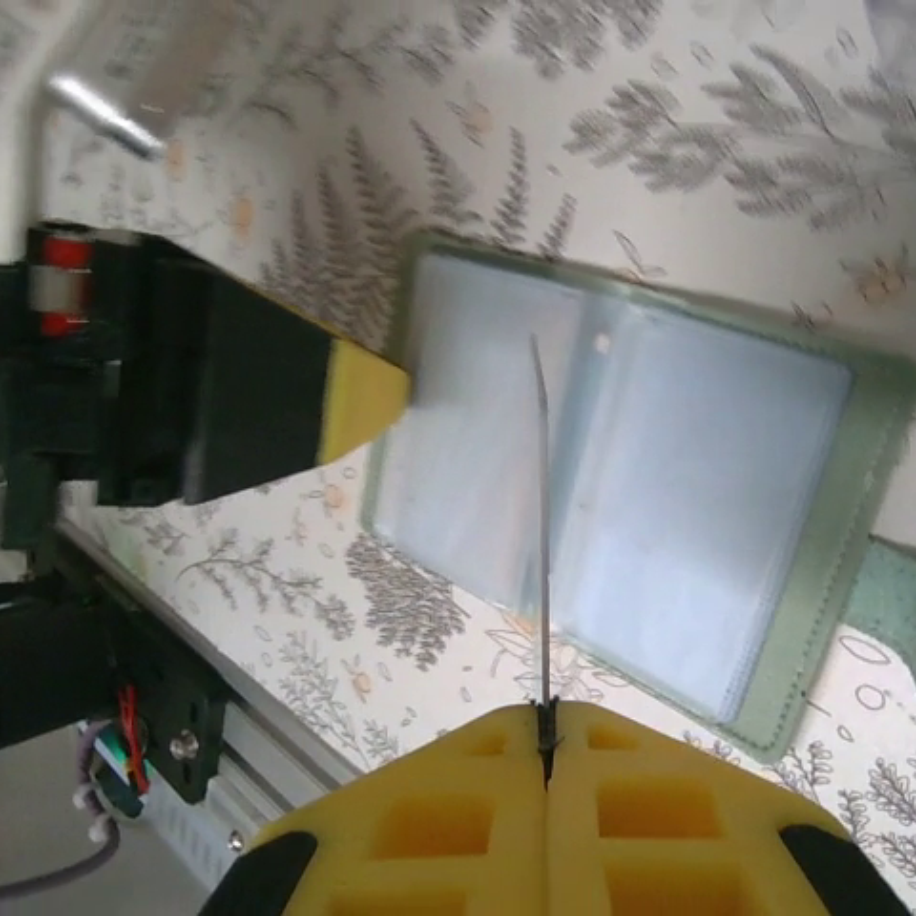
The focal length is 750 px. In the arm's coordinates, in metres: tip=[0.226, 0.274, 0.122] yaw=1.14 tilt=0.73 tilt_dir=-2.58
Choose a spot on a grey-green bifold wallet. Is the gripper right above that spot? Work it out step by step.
Grey-green bifold wallet: at (722, 497)
Going straight down, the gripper lands at: (803, 580)
Gap right in the image ≈ -0.019 m
Gap up in the image ≈ 0.020 m
Image right, in the arm's axes = (cos(yaw), sin(yaw)) = (cos(1.14), sin(1.14)) = (0.418, 0.909)
Image up, in the arm's axes = (-sin(yaw), cos(yaw)) = (-0.909, 0.418)
Move = gap right * image right + gap up * image up = -0.019 * (0.418, 0.909) + 0.020 * (-0.909, 0.418) = (-0.026, -0.009) m
Target = tip + move = (0.226, 0.274) + (-0.026, -0.009) = (0.200, 0.265) m
Distance to move = sqrt((-0.026)^2 + (-0.009)^2) = 0.028 m
Lined up (within 0.02 m)? 0.028 >= 0.02, so no
